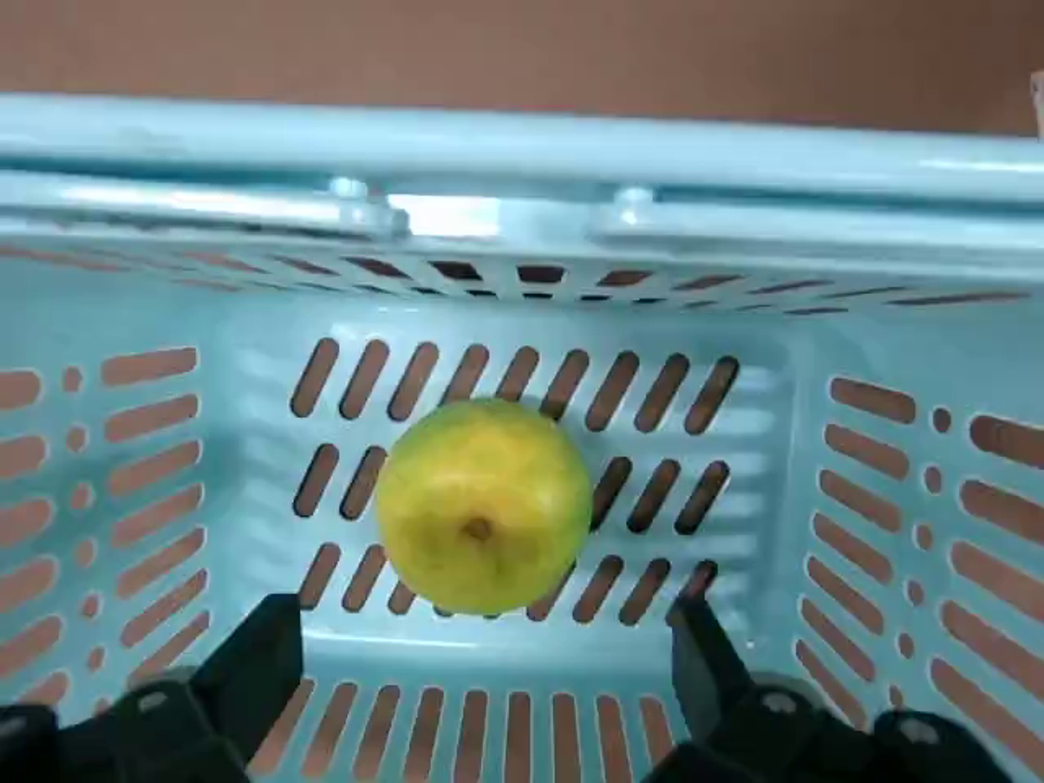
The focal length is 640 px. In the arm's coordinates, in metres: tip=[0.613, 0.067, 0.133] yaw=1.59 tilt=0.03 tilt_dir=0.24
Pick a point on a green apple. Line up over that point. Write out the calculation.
Green apple: at (486, 504)
Where the gripper would land: (502, 520)
Offset right in the image ≈ -0.006 m
Offset up in the image ≈ 0.005 m
Image right, in the arm's axes = (cos(yaw), sin(yaw)) = (cos(1.59), sin(1.59)) = (-0.019, 1.000)
Image up, in the arm's axes = (-sin(yaw), cos(yaw)) = (-1.000, -0.019)
Move = offset right × image right + offset up × image up = -0.006 × (-0.019, 1.000) + 0.005 × (-1.000, -0.019) = (-0.005, -0.006) m
Target = tip + move = (0.613, 0.067) + (-0.005, -0.006) = (0.608, 0.061) m
Length of the move = √((-0.005)² + (-0.006)²) = 0.008 m
Lined up before the move (within 0.02 m)? 0.008 < 0.02, so yes
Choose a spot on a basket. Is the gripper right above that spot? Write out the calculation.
Basket: at (653, 137)
Where the gripper would land: (502, 520)
Offset right in the image ≈ 0.028 m
Offset up in the image ≈ 0.096 m
Image right, in the arm's axes = (cos(yaw), sin(yaw)) = (cos(1.59), sin(1.59)) = (-0.019, 1.000)
Image up, in the arm's axes = (-sin(yaw), cos(yaw)) = (-1.000, -0.019)
Move = offset right × image right + offset up × image up = 0.028 × (-0.019, 1.000) + 0.096 × (-1.000, -0.019) = (-0.097, 0.026) m
Target = tip + move = (0.613, 0.067) + (-0.097, 0.026) = (0.516, 0.093) m
Length of the move = √((-0.097)² + 0.026²) = 0.100 m
Lined up (within 0.02 m)? 0.100 ≥ 0.02, so no
